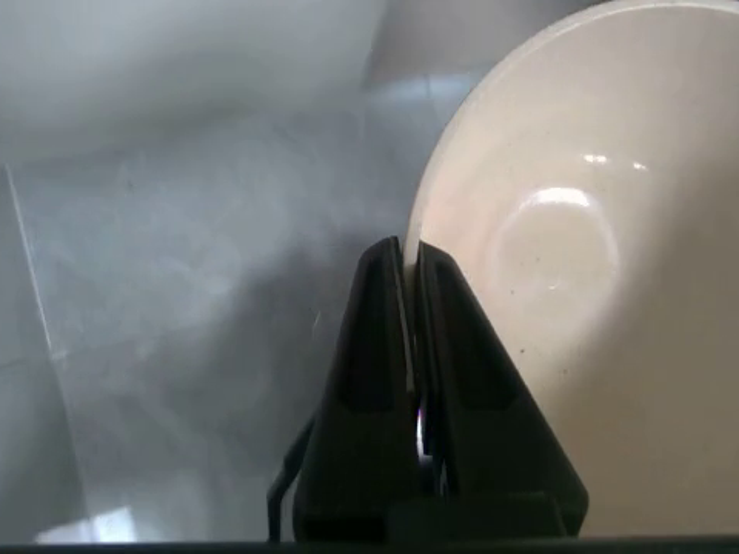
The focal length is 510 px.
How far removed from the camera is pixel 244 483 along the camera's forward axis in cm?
66.9

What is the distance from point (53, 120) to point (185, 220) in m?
0.23

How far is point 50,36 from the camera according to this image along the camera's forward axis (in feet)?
0.98

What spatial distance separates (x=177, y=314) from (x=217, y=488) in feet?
0.79

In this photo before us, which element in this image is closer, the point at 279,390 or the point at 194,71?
the point at 194,71

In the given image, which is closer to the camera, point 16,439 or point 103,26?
point 103,26

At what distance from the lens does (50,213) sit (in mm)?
631

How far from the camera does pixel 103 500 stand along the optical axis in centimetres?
64.7

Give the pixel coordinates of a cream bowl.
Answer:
(648,293)

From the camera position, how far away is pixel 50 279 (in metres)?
0.63

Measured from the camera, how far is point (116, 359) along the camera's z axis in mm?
646

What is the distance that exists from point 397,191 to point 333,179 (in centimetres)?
9.1

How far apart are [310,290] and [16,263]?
359 mm

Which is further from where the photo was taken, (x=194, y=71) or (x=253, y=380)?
(x=253, y=380)

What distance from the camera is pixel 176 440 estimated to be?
2.159 feet

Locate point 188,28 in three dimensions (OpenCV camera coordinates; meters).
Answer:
(-0.117, -0.161, 0.324)

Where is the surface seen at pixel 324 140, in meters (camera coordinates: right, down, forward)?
(-0.061, -0.184, 0.679)

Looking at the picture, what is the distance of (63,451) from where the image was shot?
61.9cm
